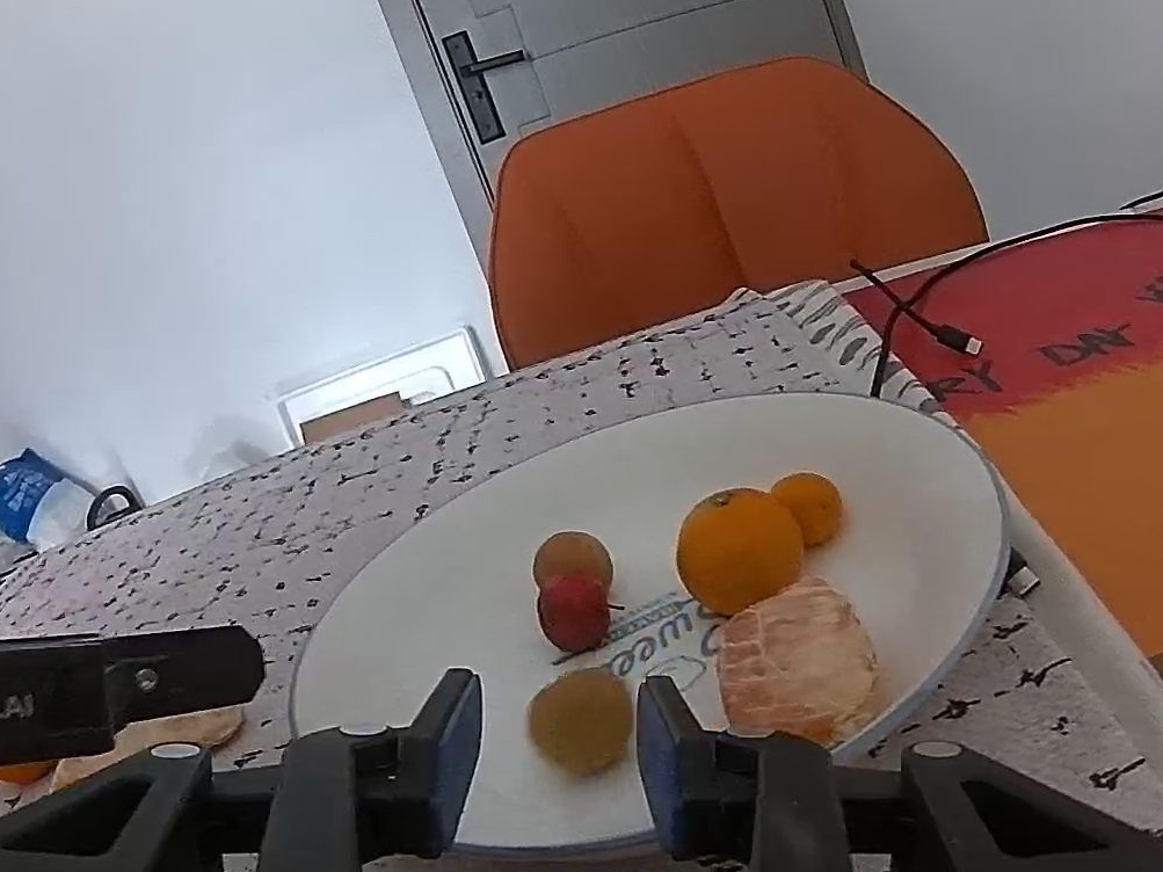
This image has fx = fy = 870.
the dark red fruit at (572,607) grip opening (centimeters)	2.1
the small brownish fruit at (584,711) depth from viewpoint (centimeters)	22.0
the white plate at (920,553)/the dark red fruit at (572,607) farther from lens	dark red fruit
